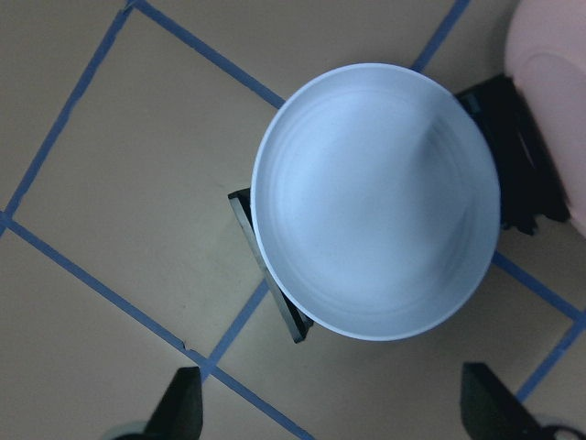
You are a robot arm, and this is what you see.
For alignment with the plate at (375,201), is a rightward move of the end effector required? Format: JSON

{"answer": true}

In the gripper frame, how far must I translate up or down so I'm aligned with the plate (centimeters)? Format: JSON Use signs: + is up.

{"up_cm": 5.3}

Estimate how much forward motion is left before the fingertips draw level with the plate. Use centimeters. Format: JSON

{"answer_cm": 19.2}

